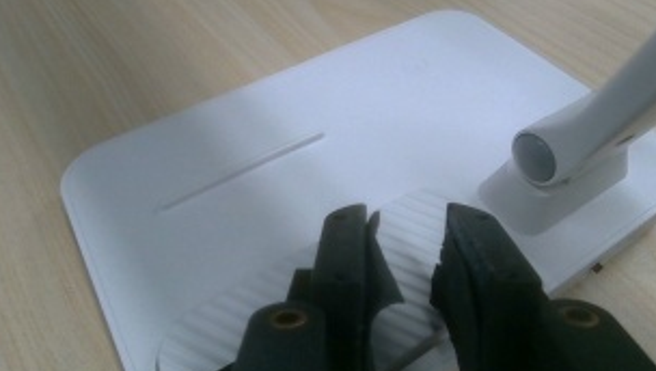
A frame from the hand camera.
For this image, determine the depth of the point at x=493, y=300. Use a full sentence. The point at x=493, y=300 lies at roughly 0.070 meters from the camera.
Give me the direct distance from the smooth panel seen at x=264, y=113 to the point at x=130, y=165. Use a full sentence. The distance of the smooth panel seen at x=264, y=113 from the point at x=130, y=165 is about 0.046 meters.
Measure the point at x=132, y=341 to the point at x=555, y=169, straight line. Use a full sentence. The point at x=555, y=169 lies at a distance from the point at x=132, y=341 of about 0.112 meters.
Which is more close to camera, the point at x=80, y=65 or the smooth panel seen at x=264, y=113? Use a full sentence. Weighing the point at x=80, y=65 against the smooth panel seen at x=264, y=113 for camera distance, the nearer is the smooth panel seen at x=264, y=113.
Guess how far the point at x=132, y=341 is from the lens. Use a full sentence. The camera's distance to the point at x=132, y=341 comes out to 0.117 meters.
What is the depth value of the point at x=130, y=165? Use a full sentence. Relative to the camera, the point at x=130, y=165 sits at a depth of 0.155 meters.
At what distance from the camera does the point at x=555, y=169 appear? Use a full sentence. The camera is separated from the point at x=555, y=169 by 0.109 meters.
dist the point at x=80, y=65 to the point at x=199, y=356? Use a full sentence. The point at x=80, y=65 and the point at x=199, y=356 sit about 0.156 meters from each other.
